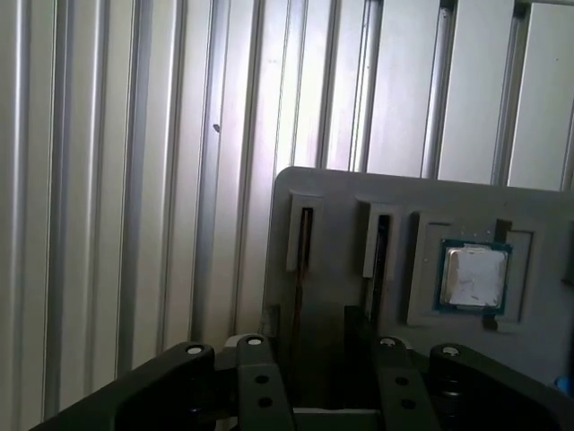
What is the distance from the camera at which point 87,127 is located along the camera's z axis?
186 millimetres

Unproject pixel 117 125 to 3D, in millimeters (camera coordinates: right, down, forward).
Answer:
(-90, -50, 187)

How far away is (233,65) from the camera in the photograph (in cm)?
18.5

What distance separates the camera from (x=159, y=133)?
0.615 feet

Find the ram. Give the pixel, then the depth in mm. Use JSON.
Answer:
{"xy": [305, 237], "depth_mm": 173}

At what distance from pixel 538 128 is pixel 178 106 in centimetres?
19.4

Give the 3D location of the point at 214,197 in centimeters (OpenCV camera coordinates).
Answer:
(-3.9, -1.2, 19.1)

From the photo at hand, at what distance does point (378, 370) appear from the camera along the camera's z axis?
0.094 meters

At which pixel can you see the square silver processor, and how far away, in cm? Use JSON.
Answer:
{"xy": [473, 277], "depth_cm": 17.7}

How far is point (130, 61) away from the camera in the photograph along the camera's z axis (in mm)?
184

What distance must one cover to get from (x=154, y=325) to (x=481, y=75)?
224 millimetres

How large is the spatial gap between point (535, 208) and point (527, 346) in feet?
0.246

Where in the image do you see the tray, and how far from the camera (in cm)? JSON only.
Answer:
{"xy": [342, 193], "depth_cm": 18.2}

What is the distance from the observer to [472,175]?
191 mm

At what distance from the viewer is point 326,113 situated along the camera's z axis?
188mm

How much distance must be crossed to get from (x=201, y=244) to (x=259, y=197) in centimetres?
4.1

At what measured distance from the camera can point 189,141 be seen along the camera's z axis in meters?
0.188
